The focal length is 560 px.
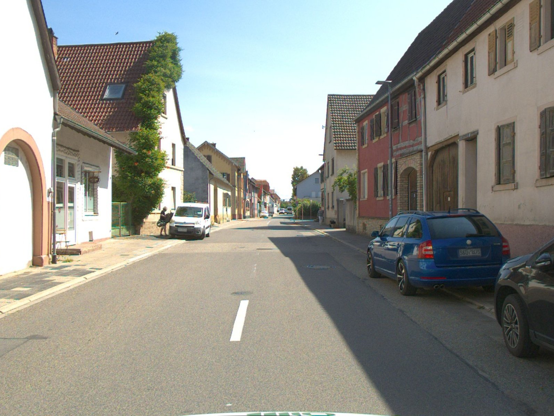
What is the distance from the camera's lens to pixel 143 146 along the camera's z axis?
28.9m

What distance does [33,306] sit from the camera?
347 inches

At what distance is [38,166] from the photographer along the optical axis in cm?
1411

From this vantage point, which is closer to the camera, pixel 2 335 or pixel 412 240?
pixel 2 335

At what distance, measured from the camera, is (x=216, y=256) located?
17.5m

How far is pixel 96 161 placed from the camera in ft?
75.7

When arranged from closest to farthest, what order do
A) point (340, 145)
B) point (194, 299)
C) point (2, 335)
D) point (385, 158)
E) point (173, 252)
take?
point (2, 335)
point (194, 299)
point (173, 252)
point (385, 158)
point (340, 145)

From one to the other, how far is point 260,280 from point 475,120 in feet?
27.2

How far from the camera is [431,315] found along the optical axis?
802cm

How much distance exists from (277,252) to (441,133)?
666 cm

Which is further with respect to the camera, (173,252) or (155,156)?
(155,156)

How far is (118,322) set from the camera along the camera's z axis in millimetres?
7473

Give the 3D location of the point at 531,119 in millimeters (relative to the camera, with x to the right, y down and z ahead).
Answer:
(5761, -1903, 12830)

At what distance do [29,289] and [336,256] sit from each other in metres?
9.60

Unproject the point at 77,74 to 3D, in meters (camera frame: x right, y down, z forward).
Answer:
(-11.67, -7.43, 32.41)

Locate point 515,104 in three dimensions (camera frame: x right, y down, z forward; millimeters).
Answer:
(5720, -2364, 13567)

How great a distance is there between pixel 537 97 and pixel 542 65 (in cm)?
68

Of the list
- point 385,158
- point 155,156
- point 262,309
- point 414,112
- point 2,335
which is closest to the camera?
point 2,335

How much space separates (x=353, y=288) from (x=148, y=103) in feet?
71.7

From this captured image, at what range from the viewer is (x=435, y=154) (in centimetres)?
1978

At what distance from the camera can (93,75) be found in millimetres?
32271

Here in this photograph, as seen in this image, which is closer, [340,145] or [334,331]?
[334,331]

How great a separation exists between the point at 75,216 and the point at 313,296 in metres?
13.3
